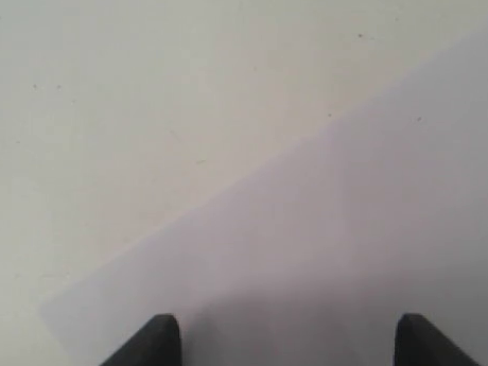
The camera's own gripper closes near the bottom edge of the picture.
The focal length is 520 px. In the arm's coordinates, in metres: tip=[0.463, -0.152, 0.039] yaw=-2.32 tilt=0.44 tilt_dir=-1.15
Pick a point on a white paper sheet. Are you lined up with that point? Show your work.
White paper sheet: at (390, 226)
Spot straight below the gripper: (279, 341)
Gap right in the picture ≈ 0.030 m
Gap up in the picture ≈ 0.029 m
Picture right, in the arm's axes = (cos(yaw), sin(yaw)) = (cos(-2.32), sin(-2.32)) = (-0.681, -0.732)
Picture up, in the arm's axes = (-sin(yaw), cos(yaw)) = (0.732, -0.681)
Move = gap right · picture right + gap up · picture up = 0.030 · (-0.681, -0.732) + 0.029 · (0.732, -0.681) = (0.001, -0.042) m
New position = tip + move = (0.463, -0.152) + (0.001, -0.042) = (0.464, -0.194) m
Length of the move = √(0.001² + (-0.042)²) = 0.042 m
Lined up (within 0.02 m)? 0.042 ≥ 0.02, so no
